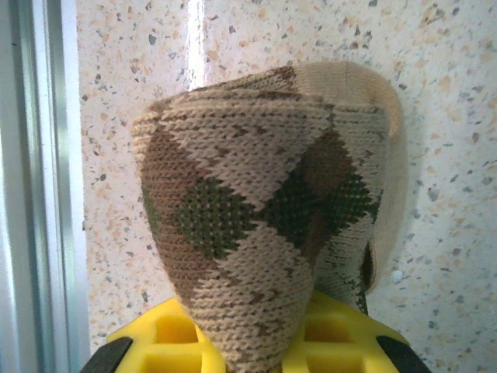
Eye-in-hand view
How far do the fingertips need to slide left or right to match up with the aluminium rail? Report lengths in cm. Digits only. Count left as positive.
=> 10.2
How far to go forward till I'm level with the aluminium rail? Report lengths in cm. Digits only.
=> 5.9
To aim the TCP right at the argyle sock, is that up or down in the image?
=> up
